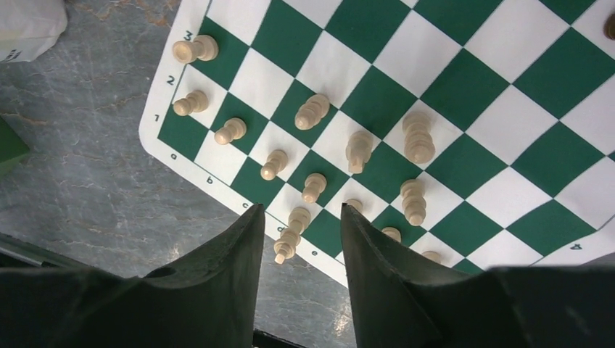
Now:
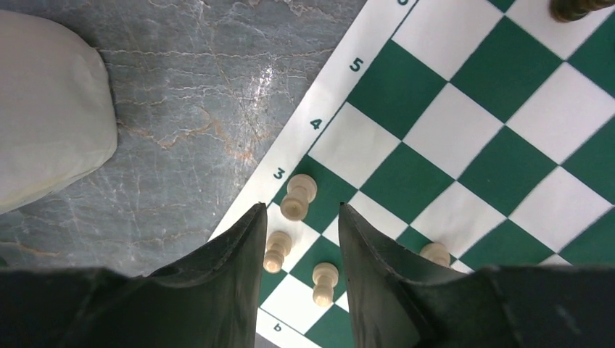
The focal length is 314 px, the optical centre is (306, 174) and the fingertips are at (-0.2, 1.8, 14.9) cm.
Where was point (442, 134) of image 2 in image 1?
out of view
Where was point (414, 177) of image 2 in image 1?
[290, 29]
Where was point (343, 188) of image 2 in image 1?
[238, 46]
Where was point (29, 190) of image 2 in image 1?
out of view
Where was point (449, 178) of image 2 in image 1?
[317, 27]
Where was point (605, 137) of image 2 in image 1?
out of view
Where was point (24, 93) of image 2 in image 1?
out of view
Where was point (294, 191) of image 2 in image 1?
[191, 44]
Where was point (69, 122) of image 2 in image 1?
out of view
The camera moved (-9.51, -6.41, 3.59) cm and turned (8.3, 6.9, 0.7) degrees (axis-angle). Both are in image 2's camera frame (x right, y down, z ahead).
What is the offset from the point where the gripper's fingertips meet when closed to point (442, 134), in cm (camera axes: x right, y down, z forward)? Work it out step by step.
Same point in image 1: out of view, so can't triangulate
Depth by eye ≈ 16.4 cm
Right of the camera = (x - centre x) * depth / focal length = (442 - 306) * 16.4 / 314 = 7.1 cm
Down from the camera = (y - centre y) * depth / focal length = (134 - 174) * 16.4 / 314 = -2.1 cm
From the fingertips = (right, down, depth) - fingertips = (7.1, -2.1, 16.4) - (-0.2, 1.8, 14.9) = (7.3, -3.9, 1.5) cm
Is that point where the fingertips would close? no
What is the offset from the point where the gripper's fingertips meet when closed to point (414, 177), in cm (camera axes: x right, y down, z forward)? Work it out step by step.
Same point in image 1: (290, 29)
Lens distortion: small
Without the rotation = (290, 29) rotated by (-8.3, -6.9, -0.7) degrees = (252, 80)
Parallax in x = 252 - 414 = -162 px
Pixels from centre = 252 - 306 = -54 px
Depth = (focal length * move right - pixels from centre * move ahead) / parallax = (314 * (-9.51) - (-54) * 3.59) / (-162) = (-2986.14 - (-193.86)) / (-162) = -2792.28 / (-162) = 17.2 cm
Right of the camera = (x - centre x) * depth / focal length = (414 - 306) * 17.2 / 314 = 5.9 cm
Down from the camera = (y - centre y) * depth / focal length = (177 - 174) * 17.2 / 314 = 0.2 cm
From the fingertips = (right, down, depth) - fingertips = (5.9, 0.2, 17.2) - (-0.2, 1.8, 14.9) = (6.1, -1.6, 2.3) cm
Is that point where the fingertips would close? no
